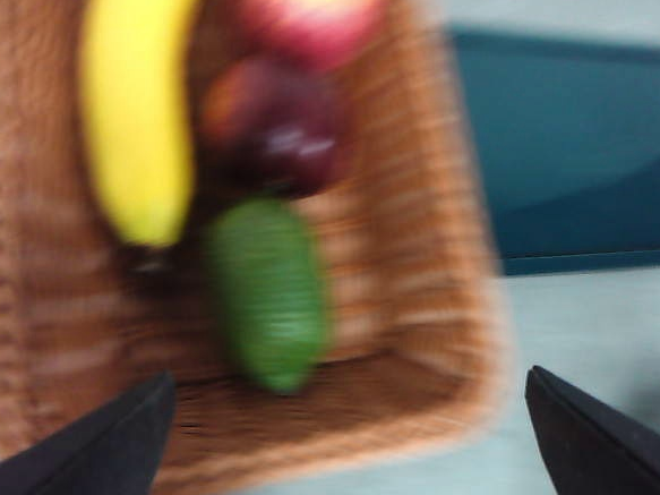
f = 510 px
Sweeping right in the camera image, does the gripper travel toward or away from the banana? away from
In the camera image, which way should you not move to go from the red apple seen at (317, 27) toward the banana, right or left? right
